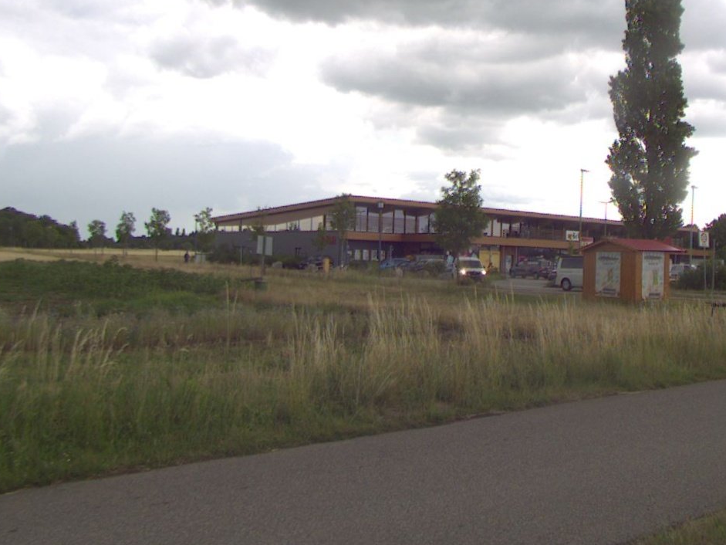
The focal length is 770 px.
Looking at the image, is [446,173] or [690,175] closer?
[690,175]

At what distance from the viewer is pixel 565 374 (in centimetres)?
896

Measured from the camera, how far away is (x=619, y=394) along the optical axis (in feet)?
28.0

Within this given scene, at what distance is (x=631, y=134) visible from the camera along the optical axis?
119ft

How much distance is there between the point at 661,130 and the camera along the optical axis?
35449 mm

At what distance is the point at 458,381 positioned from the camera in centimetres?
799

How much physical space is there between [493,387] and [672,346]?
399cm

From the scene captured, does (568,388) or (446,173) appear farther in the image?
(446,173)

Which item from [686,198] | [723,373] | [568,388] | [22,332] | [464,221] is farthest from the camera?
[464,221]

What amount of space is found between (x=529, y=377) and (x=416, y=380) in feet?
5.15

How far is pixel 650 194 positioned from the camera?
36.1 meters

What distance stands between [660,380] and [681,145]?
29420 millimetres

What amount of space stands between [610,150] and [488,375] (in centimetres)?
3139

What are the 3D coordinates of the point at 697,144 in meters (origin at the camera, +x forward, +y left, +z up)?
(35.82, -16.12, 5.90)

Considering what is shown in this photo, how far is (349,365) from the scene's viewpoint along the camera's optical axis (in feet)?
25.9

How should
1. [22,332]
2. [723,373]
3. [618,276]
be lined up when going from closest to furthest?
[723,373]
[22,332]
[618,276]

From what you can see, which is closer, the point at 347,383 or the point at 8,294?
the point at 347,383

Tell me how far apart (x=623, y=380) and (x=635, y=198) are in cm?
2910

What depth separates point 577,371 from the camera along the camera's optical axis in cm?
926

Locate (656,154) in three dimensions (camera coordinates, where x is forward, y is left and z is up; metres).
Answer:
(35.51, -14.03, 5.42)

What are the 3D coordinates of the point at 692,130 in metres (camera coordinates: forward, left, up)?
(36.05, -16.01, 6.63)

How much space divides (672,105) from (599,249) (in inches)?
417

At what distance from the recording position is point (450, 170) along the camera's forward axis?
48416 mm
